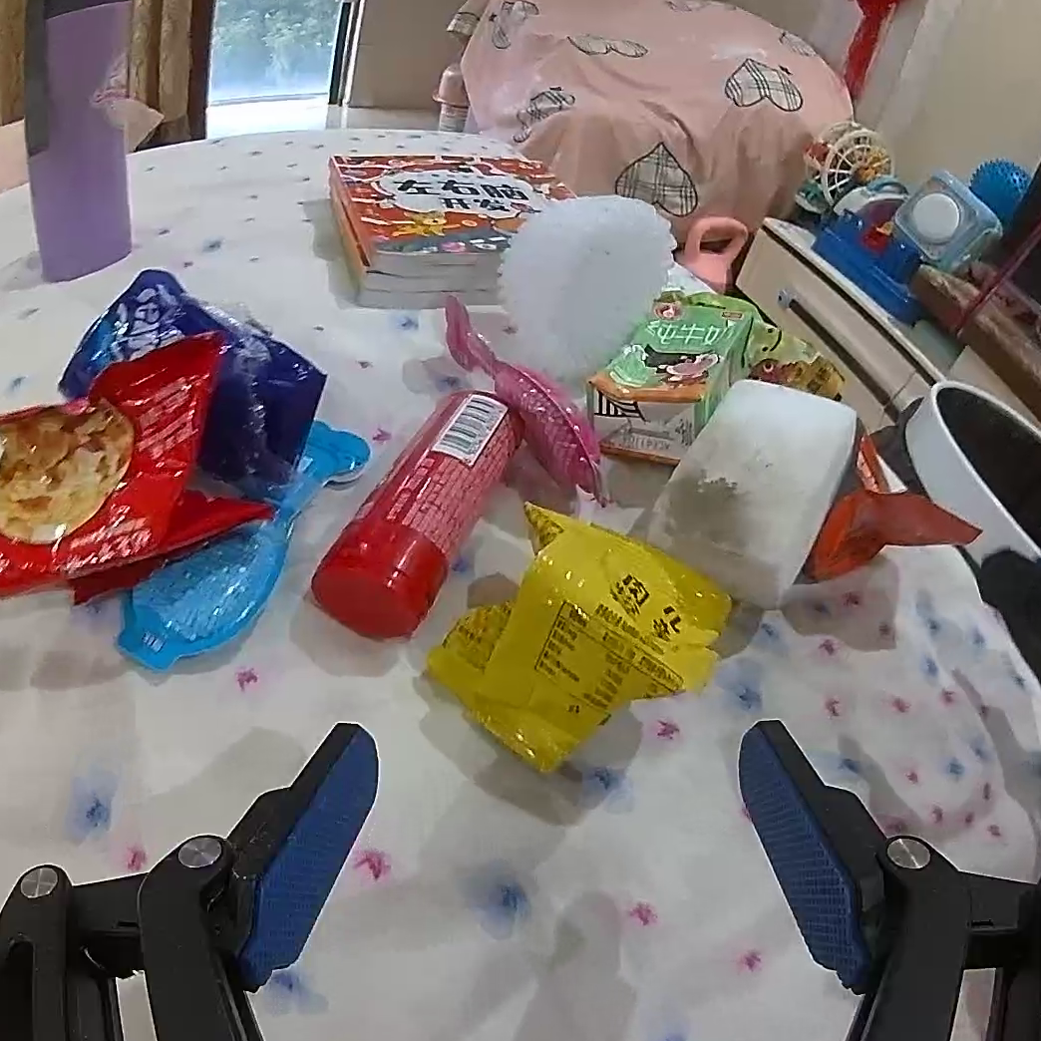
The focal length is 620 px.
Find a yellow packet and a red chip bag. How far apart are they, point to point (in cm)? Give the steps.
Yellow packet: at (583, 644), depth ≈ 13.3 cm
Red chip bag: at (85, 485), depth ≈ 11.9 cm
Gap in the image plane ≈ 12.8 cm
Depth gap = 13.3 - 11.9 = 1.4 cm
Straight-line distance = √(gap in the image plane² + depth gap²) = √(12.8² + 1.4²) = 12.9 cm
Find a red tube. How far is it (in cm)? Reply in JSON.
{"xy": [424, 515], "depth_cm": 16.1}
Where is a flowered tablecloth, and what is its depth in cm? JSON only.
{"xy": [484, 913], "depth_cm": 12.5}
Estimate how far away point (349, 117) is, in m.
2.364
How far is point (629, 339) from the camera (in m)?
0.242
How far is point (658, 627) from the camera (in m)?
0.141
